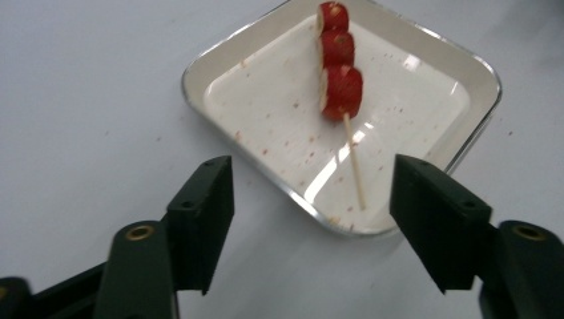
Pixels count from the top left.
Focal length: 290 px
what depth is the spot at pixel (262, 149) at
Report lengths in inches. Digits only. 6
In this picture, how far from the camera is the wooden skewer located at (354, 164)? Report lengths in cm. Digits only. 16
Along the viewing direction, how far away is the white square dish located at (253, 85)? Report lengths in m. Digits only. 0.19
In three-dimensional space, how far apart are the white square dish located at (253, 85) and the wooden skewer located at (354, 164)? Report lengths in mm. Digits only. 82
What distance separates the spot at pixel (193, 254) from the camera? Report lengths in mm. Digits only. 70
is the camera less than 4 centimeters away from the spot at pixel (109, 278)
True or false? false
